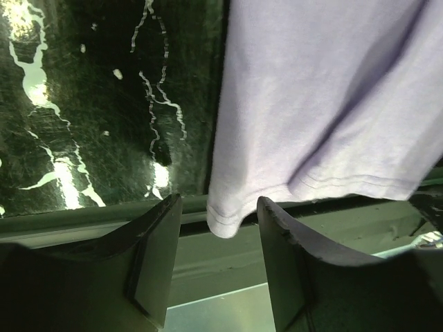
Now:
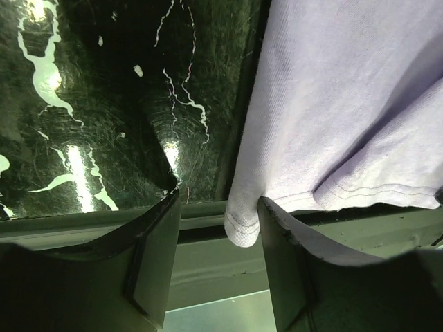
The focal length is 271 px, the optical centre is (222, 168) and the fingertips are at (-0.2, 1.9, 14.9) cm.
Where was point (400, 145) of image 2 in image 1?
[359, 136]
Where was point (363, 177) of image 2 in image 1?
[331, 167]
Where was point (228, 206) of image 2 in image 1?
[209, 199]
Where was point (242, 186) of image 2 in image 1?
[220, 178]
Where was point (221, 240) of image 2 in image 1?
[206, 234]
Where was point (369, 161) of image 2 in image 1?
[334, 151]
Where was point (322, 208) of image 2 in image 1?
[298, 199]
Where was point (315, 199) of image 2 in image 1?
[290, 191]
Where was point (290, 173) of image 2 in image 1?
[264, 166]
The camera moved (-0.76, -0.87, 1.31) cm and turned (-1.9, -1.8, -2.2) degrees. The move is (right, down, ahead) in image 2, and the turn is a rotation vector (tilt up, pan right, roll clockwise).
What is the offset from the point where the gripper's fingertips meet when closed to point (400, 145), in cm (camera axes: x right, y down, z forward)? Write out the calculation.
Match in image 1: (359, 136)
Lens distortion: small
With the camera's turn undone = (359, 136) rotated by (1.9, 1.8, 2.2) degrees = (372, 132)
Shift in x = 372 - 400 = -28 px
Pixels from centre = 372 - 222 = 150 px
Depth = (focal length × move right - pixels from centre × move ahead) / shift = (271 × (-0.76) - 150 × 1.31) / (-28) = (-205.96 - 196.5) / (-28) = -402.46 / (-28) = 14.4 cm
Right of the camera = (x - centre x) × depth / focal length = (400 - 222) × 14.4 / 271 = 9.5 cm
Down from the camera = (y - centre y) × depth / focal length = (145 - 168) × 14.4 / 271 = -1.2 cm
From the fingertips = (right, down, depth) - fingertips = (9.5, -1.2, 14.4) - (-0.2, 1.9, 14.9) = (9.7, -3.1, -0.5) cm
If I closed now, would that point be between the fingertips? no
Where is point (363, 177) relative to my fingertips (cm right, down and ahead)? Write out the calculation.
Match in image 1: (331, 167)
Lens distortion: small
With the camera's turn undone = (331, 167) rotated by (1.9, 1.8, 2.2) degrees = (341, 162)
Shift in x = 341 - 363 = -22 px
Pixels from centre = 341 - 222 = 119 px
Depth = (focal length × move right - pixels from centre × move ahead) / shift = (271 × (-0.76) - 119 × 1.31) / (-22) = (-205.96 - 155.89) / (-22) = -361.85 / (-22) = 16.4 cm
Right of the camera = (x - centre x) × depth / focal length = (363 - 222) × 16.4 / 271 = 8.5 cm
Down from the camera = (y - centre y) × depth / focal length = (177 - 168) × 16.4 / 271 = 0.5 cm
From the fingertips = (right, down, depth) - fingertips = (8.5, 0.5, 16.4) - (-0.2, 1.9, 14.9) = (8.7, -1.4, 1.5) cm
If I closed now, would that point be between the fingertips? no
